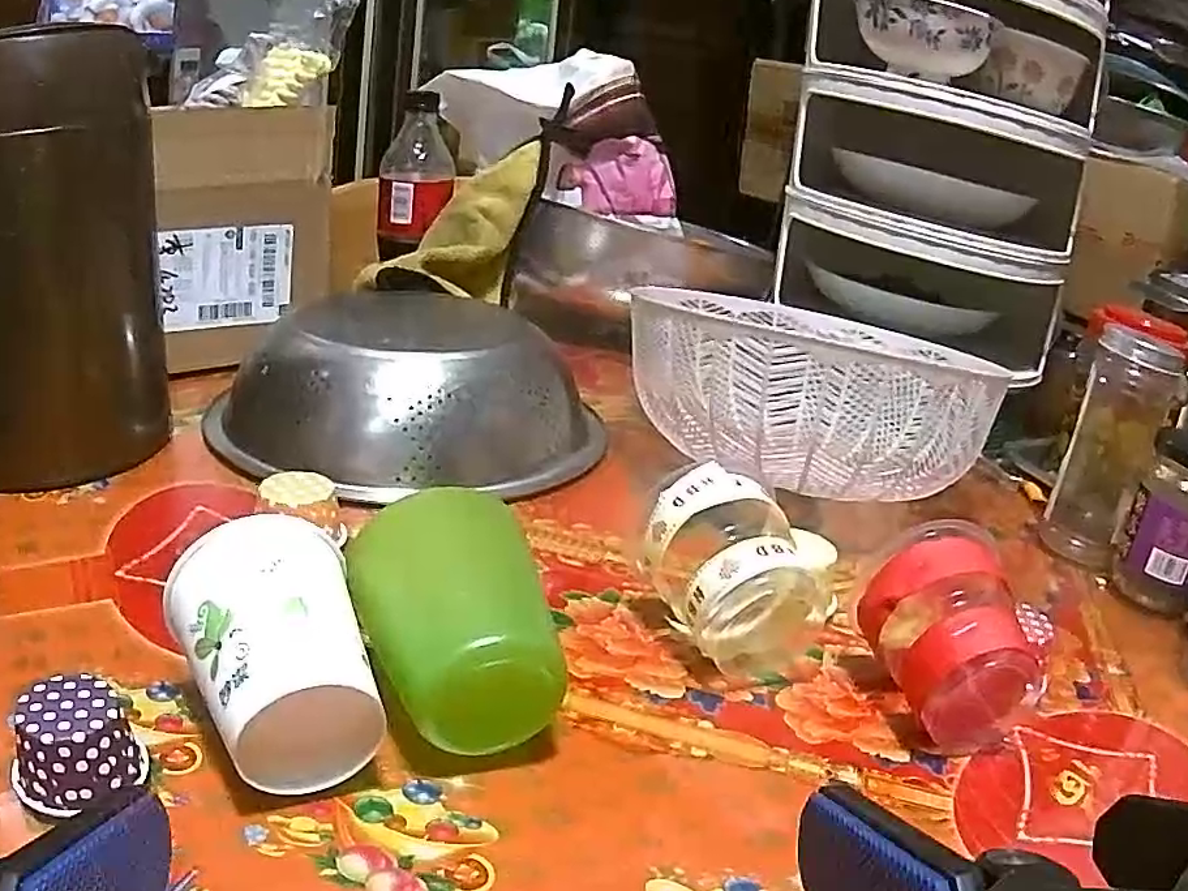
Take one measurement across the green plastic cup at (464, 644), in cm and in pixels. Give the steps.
True size ≈ 10.3 cm
Endpoints: (417, 493), (499, 756)
Apparent size = √((499 − 417)² + (756 − 493)²) = 275 px
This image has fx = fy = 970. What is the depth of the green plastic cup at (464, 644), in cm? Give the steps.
Depth = focal length × true size / apparent size = 970 × 10.3 / 275 = 36.3 cm
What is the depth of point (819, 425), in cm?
47.8
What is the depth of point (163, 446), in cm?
58.0
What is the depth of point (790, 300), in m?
0.736
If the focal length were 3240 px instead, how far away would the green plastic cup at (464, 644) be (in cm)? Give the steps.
Depth = focal length × true size / apparent size = 3240 × 10.3 / 275 = 121.4 cm
